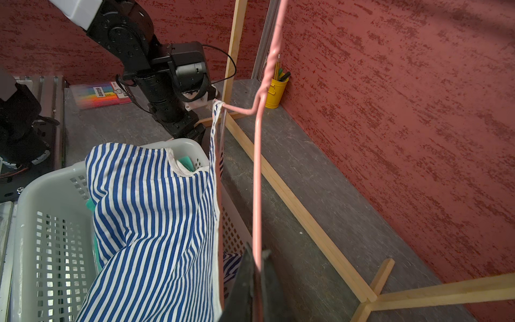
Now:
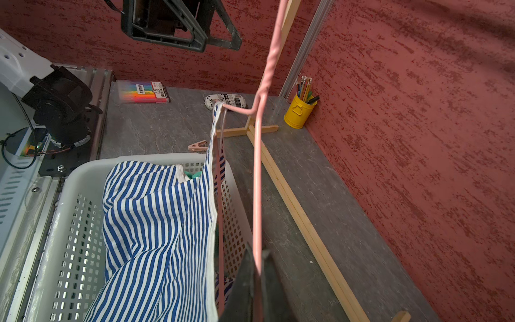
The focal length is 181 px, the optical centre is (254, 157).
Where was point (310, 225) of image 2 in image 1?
[295, 199]
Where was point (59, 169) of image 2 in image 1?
[20, 191]
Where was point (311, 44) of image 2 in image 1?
[275, 19]
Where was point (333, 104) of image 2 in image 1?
[305, 78]
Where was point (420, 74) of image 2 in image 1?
[381, 34]
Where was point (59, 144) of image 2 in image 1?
[14, 165]
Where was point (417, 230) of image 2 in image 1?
[393, 184]
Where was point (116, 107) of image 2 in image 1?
[74, 115]
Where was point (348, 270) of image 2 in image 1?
[335, 234]
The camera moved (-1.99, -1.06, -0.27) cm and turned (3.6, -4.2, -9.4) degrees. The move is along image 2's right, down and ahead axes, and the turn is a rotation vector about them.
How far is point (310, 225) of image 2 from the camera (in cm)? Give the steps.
Same point in image 1: (295, 199)
Lens distortion: small
With the camera's turn undone = (295, 199) rotated by (-3.6, 4.2, 9.4) degrees = (301, 220)
Parallax in x = 301 − 310 = -9 px, too small to triangulate
Estimated depth ≈ 44.6 cm
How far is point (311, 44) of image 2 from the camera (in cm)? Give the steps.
Same point in image 1: (275, 19)
Lens distortion: small, but non-square pixels can throw off triangulation
Estimated depth ≈ 76.9 cm
